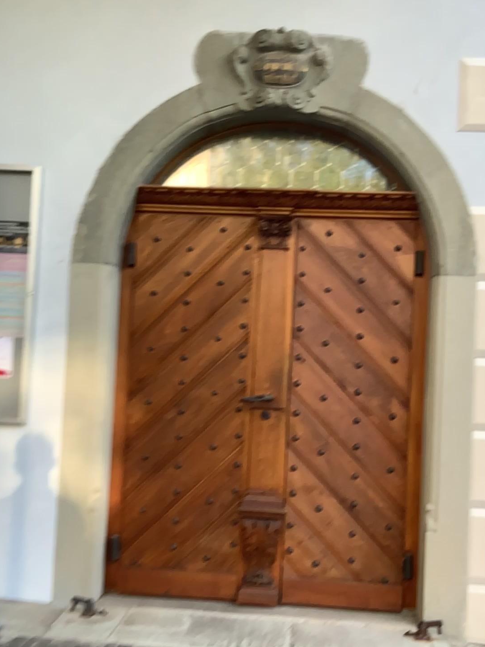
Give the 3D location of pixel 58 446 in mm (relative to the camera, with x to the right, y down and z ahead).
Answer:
(-942, 633, 3698)

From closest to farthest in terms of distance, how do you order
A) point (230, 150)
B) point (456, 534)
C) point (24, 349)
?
point (456, 534) < point (24, 349) < point (230, 150)

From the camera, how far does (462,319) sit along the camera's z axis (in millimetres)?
3582

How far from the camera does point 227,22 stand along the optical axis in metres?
3.85

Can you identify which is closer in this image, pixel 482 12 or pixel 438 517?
pixel 438 517

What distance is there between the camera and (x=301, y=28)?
12.5 ft

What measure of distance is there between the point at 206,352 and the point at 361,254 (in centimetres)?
97

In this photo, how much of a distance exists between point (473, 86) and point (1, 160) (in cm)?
247

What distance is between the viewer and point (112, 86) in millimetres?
3839

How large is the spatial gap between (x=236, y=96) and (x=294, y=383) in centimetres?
152

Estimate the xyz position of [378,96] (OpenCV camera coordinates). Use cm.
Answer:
(70, -117, 375)

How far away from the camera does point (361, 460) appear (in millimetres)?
3760

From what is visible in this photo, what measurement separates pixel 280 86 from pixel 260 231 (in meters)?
0.75

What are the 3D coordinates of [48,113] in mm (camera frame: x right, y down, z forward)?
(-1017, -1101, 3843)

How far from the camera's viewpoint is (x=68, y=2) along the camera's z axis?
391 cm

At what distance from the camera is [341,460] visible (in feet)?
12.3

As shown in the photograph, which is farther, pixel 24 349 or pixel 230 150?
pixel 230 150

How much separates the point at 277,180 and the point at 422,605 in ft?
7.63

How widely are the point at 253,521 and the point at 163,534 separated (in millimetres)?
490

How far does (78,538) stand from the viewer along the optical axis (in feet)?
12.3

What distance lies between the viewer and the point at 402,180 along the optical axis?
3.72 metres

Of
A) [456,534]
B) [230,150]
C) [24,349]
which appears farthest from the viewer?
[230,150]
